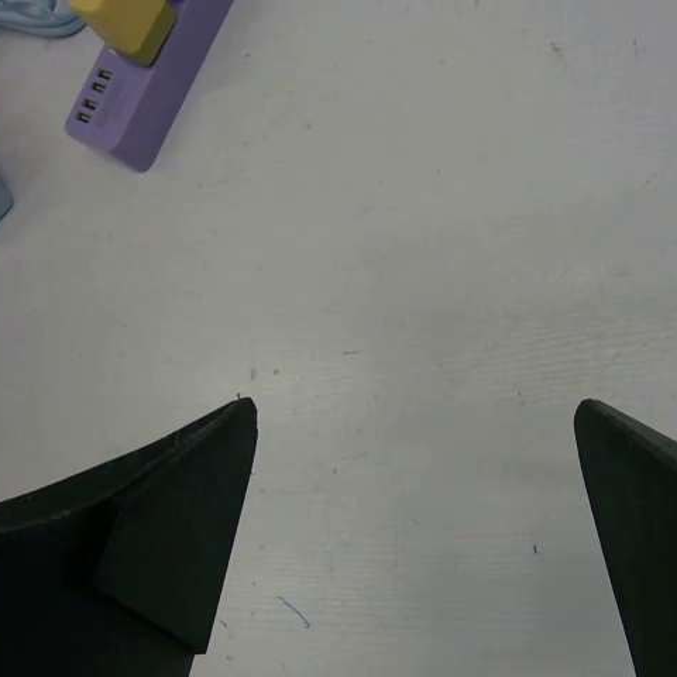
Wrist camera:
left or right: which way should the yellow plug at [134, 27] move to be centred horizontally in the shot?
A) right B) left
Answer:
A
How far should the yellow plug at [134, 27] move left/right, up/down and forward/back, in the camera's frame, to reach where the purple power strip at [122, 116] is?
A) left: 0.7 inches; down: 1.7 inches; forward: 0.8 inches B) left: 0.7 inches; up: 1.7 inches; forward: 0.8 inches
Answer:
A
